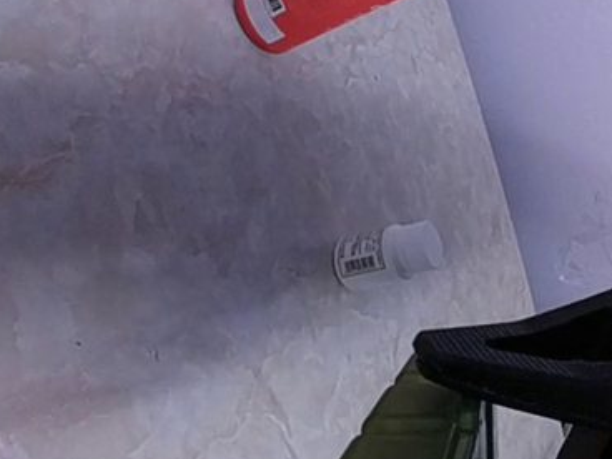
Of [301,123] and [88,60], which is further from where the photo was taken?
[301,123]

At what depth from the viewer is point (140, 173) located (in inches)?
9.82

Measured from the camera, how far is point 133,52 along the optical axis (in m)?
0.260

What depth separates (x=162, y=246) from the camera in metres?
0.250

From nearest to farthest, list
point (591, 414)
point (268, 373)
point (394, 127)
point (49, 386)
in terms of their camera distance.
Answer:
point (591, 414)
point (49, 386)
point (268, 373)
point (394, 127)

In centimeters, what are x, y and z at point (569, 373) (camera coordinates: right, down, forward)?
(5.2, 2.9, 10.6)

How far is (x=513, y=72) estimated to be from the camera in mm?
729

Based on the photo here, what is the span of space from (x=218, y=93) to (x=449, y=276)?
27.3 centimetres

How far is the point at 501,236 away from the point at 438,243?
32.5 centimetres

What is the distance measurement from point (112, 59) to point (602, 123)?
2.063 feet

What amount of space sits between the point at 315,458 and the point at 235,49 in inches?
8.95

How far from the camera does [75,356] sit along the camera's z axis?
0.204 meters

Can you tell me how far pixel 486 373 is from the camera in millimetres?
110

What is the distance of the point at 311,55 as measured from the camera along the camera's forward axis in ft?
1.278

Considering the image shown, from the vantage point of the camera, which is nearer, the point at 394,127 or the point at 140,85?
the point at 140,85

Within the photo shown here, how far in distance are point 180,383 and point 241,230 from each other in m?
0.087

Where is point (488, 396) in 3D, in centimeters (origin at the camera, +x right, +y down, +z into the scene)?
(3.6, 3.4, 11.0)

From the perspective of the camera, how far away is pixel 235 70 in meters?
0.319

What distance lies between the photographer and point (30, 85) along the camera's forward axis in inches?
8.31

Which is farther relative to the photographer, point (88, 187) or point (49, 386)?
point (88, 187)

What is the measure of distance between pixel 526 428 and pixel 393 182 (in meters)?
0.318

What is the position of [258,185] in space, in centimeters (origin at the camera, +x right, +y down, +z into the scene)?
(-2.5, -2.3, 31.4)

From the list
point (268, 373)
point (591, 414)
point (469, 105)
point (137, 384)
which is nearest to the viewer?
point (591, 414)
